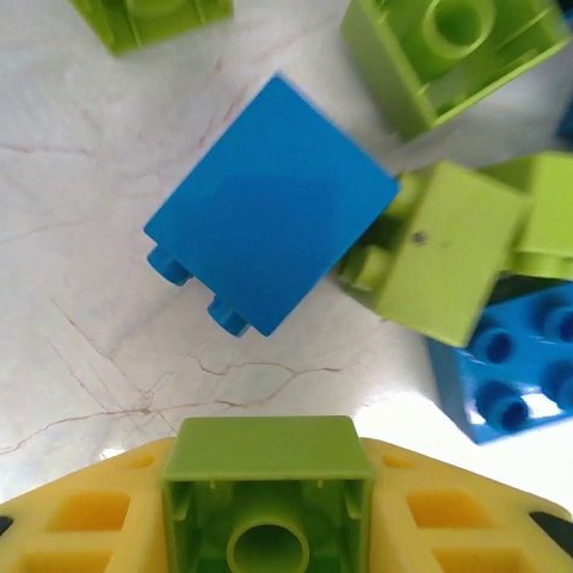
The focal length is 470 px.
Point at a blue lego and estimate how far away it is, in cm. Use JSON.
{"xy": [271, 203], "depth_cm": 8.7}
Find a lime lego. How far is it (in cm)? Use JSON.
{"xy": [267, 460], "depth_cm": 7.3}
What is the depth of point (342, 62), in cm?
11.4
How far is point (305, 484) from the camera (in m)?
0.076
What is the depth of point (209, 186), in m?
0.087
